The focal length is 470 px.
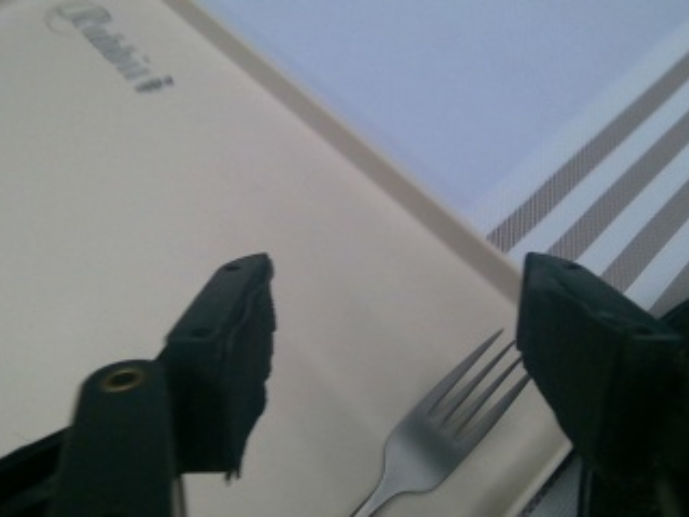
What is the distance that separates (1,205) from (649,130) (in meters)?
0.318

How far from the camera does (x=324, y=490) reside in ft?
0.528

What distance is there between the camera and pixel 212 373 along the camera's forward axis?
0.068m

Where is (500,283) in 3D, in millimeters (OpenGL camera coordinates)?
(64, -10, -190)

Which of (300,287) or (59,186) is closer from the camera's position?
(300,287)

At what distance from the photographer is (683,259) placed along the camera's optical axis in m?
0.200

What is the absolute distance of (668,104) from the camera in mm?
242

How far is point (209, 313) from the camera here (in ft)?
0.249

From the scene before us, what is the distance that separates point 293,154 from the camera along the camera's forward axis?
0.229 m

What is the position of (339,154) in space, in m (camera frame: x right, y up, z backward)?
(-0.002, 0.050, -0.226)

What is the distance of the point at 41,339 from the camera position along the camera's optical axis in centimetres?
18.9

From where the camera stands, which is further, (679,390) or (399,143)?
(399,143)

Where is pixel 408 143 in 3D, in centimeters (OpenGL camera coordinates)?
(3.2, 5.8, -23.4)

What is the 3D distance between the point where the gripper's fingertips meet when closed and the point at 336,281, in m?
0.086

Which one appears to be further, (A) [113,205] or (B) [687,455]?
(A) [113,205]

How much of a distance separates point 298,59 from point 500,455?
8.79 inches

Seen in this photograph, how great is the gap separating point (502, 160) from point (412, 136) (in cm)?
4.6

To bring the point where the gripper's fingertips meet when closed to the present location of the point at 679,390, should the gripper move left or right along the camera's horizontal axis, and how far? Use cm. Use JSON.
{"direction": "right", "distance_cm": 3.6}

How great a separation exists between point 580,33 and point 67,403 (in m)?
0.321

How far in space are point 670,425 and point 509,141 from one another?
0.627ft

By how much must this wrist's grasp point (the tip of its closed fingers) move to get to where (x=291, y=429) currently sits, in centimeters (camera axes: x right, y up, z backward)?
(-3.0, -5.6, -5.8)

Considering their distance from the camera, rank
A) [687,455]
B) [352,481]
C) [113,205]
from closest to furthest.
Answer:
[687,455]
[352,481]
[113,205]

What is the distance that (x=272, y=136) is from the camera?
234mm

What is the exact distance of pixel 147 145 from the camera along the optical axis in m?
0.234

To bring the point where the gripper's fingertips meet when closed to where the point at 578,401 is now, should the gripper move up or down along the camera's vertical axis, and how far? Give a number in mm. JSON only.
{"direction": "down", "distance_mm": 17}

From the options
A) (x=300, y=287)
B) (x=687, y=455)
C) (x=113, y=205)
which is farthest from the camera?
(x=113, y=205)
